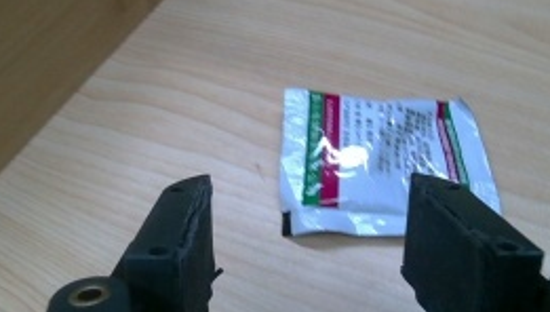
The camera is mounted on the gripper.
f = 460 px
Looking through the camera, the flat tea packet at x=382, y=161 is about 0.180 m away.
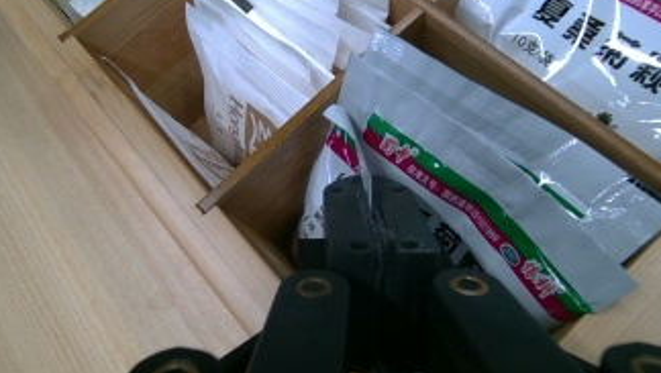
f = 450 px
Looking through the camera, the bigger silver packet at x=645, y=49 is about 0.095 m away.
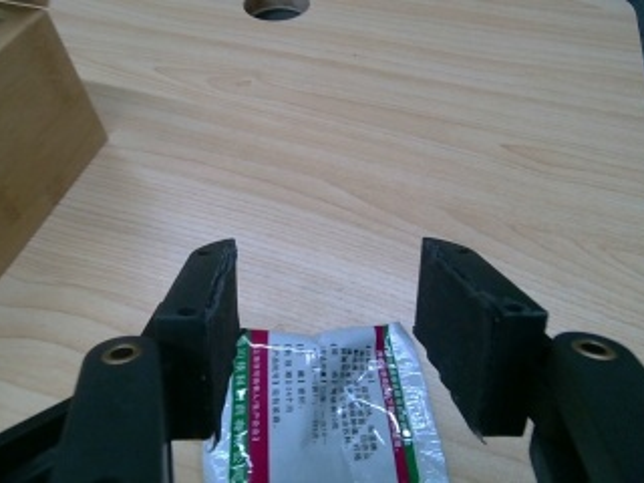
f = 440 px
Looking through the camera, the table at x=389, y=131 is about 0.250 m away.
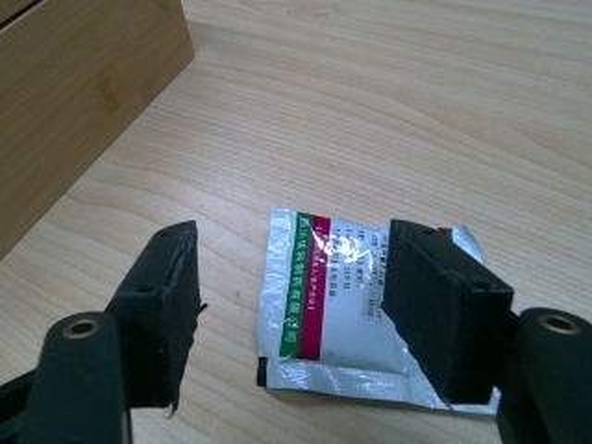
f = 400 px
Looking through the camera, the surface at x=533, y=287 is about 0.156 m away.
